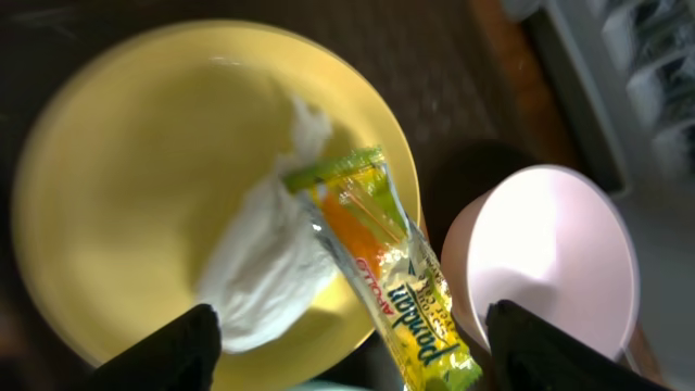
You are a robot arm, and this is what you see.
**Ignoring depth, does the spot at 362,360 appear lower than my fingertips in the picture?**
Yes.

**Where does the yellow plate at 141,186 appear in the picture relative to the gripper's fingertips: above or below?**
Above.

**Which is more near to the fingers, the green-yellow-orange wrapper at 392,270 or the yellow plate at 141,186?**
The green-yellow-orange wrapper.

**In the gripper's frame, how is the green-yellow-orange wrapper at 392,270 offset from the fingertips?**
Right by 2.2 cm; down by 3.9 cm; forward by 7.1 cm.

